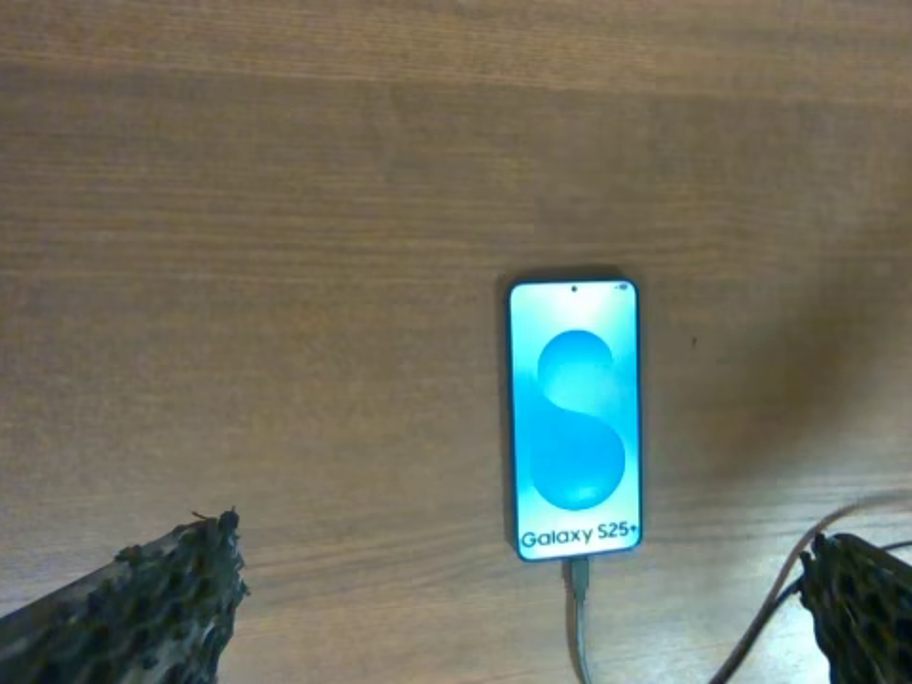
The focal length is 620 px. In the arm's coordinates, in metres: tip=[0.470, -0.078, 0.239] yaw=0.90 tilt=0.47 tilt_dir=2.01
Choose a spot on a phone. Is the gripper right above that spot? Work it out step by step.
Phone: pixel (574, 418)
Where the gripper would land: (432, 386)
Error right in the picture ~ 0.078 m
Error up in the picture ~ -0.018 m
Picture right, in the arm's axes = (cos(yaw), sin(yaw)) = (cos(0.90), sin(0.90)) = (0.622, 0.783)
Picture up, in the arm's axes = (-sin(yaw), cos(yaw)) = (-0.783, 0.622)
Move = error right * picture right + error up * picture up = 0.078 * (0.622, 0.783) + (-0.018) * (-0.783, 0.622) = (0.063, 0.050) m
Target = tip + move = (0.470, -0.078) + (0.063, 0.050) = (0.533, -0.028) m
Length of the move = sqrt(0.063**2 + 0.050**2) = 0.080 m
Lined up (within 0.02 m)? 0.080 >= 0.02, so no
